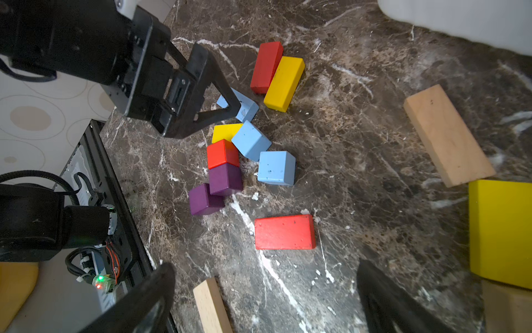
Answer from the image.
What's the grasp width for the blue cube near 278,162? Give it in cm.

3.8 cm

